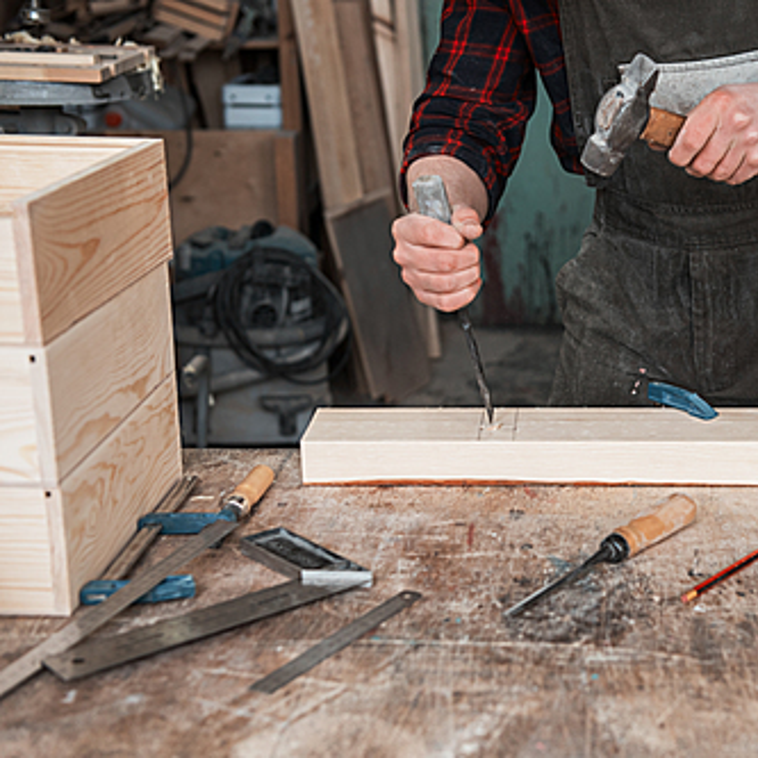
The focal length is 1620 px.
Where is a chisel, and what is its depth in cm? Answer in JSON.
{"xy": [442, 212], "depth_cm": 172.2}
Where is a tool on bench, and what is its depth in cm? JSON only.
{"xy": [183, 629], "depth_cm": 143.7}
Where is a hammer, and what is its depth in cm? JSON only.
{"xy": [665, 126], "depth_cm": 170.3}
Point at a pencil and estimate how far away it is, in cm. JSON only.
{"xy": [724, 572], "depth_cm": 153.1}
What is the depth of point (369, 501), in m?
1.691
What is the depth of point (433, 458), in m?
1.722
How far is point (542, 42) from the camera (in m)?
2.044
